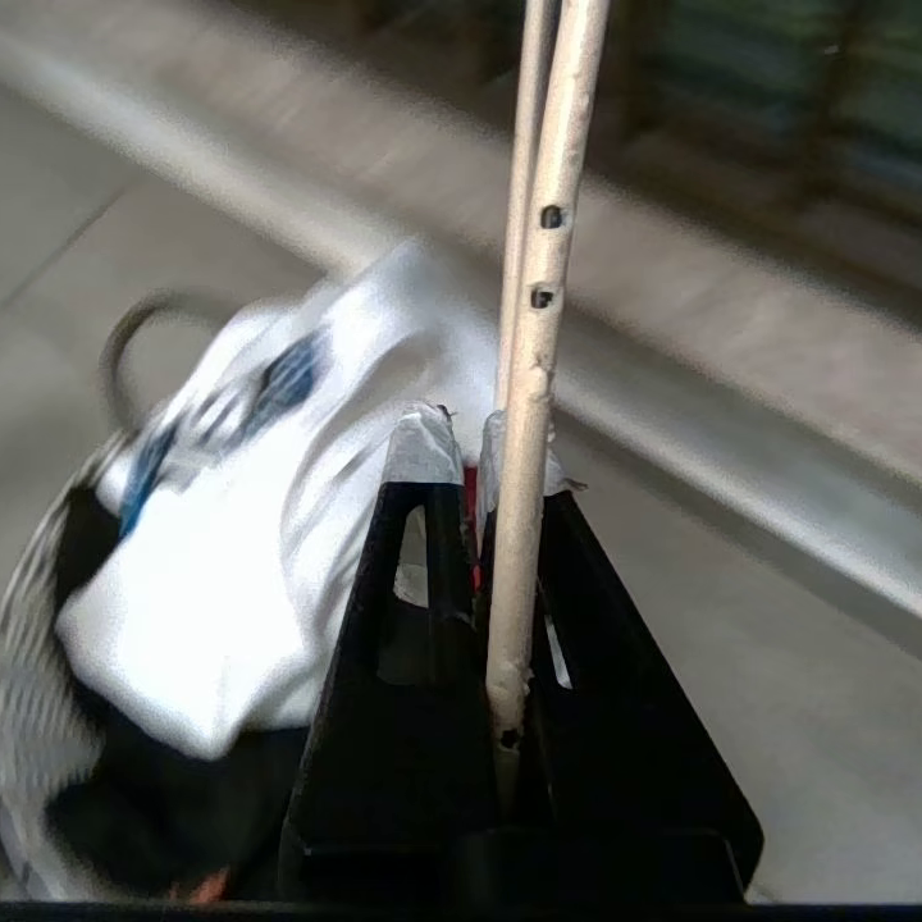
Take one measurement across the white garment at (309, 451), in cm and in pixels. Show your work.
Actual size: about 29.9 cm
Edges: (136, 721), (432, 260)
Size in pixels = sqrt((432 - 136)^2 + (721 - 260)^2) = 548 px
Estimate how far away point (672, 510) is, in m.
0.80
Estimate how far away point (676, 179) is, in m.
0.56
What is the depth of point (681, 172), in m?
0.56
